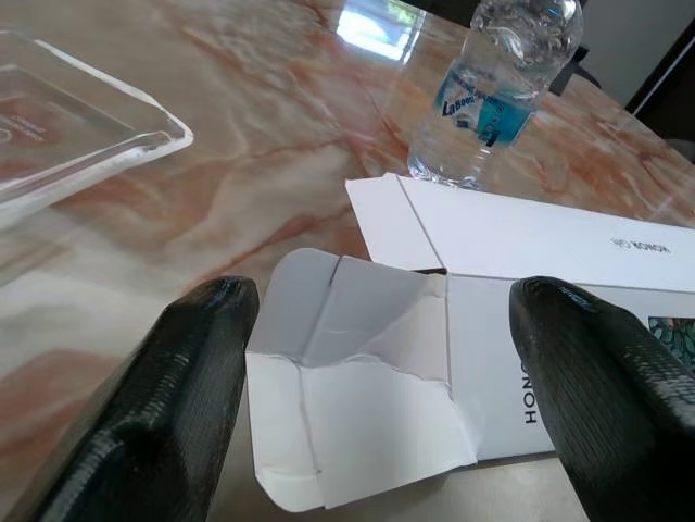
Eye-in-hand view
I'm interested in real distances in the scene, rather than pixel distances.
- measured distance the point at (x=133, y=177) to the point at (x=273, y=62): 20 cm
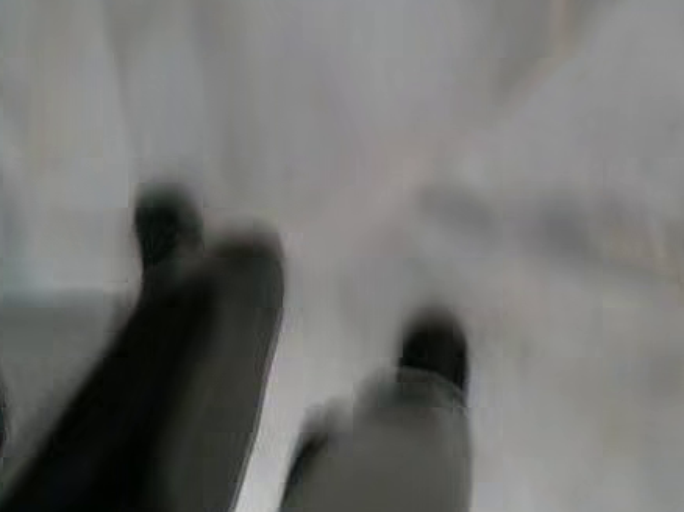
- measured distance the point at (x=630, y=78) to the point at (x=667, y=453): 36 cm
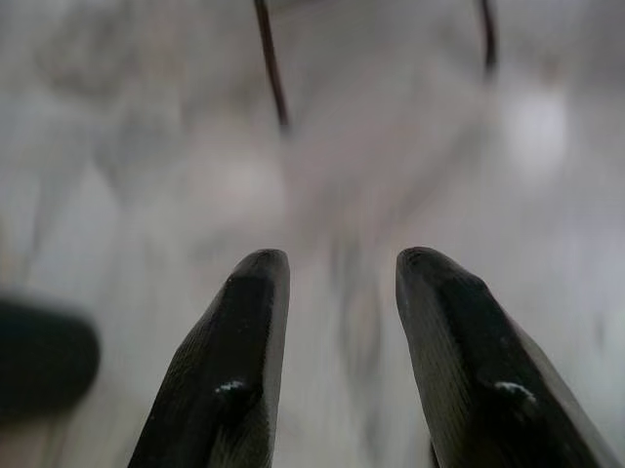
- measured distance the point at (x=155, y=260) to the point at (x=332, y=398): 45 cm
